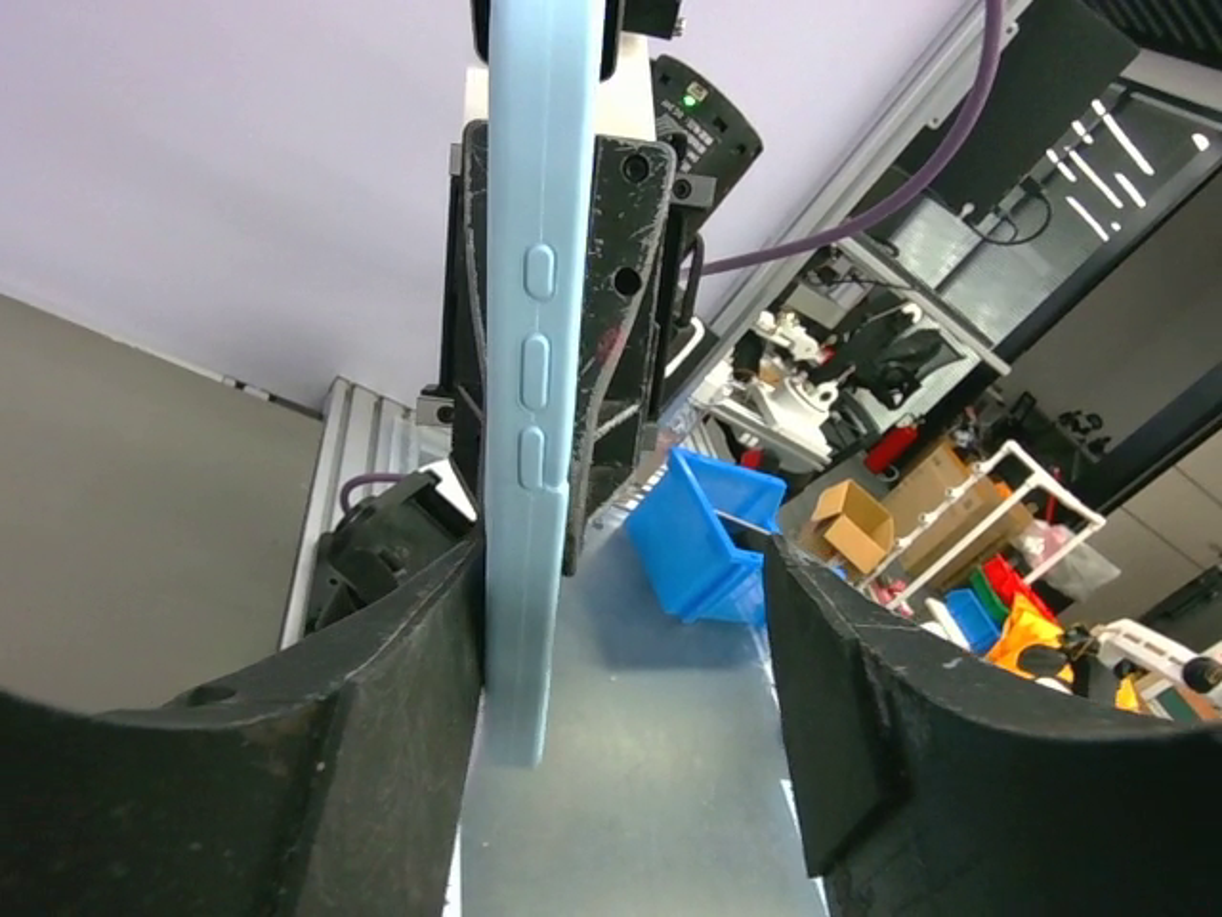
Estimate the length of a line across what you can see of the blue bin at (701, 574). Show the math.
Real size ~ 19.2 cm
Opposite edges: (688, 622), (712, 461)
Apparent size = sqrt((712 - 688)**2 + (622 - 461)**2) = 163 px
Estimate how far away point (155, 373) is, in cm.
59.8
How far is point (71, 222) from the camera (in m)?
0.594
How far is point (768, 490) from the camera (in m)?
0.935
